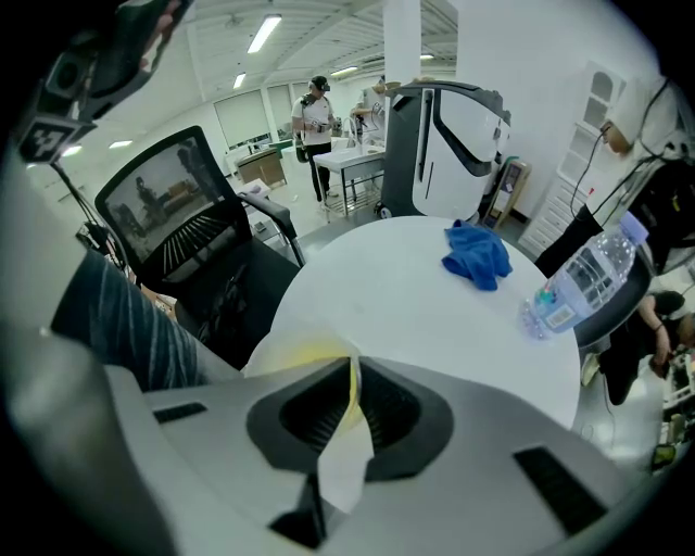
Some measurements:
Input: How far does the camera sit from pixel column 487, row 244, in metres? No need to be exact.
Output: 0.20 m
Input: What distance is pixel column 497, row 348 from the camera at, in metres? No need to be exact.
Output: 0.16 m
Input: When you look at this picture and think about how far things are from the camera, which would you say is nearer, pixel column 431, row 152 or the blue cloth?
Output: the blue cloth
